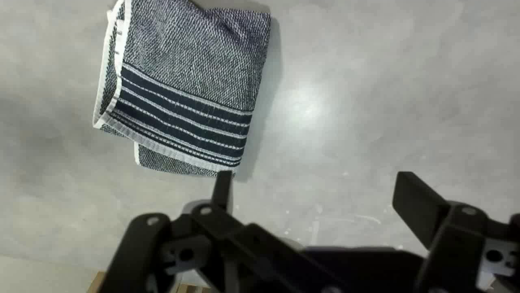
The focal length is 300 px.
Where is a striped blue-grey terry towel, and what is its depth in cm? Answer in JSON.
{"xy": [185, 52], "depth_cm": 38.7}
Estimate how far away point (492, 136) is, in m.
0.460
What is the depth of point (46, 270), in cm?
72.6
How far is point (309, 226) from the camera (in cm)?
58.2
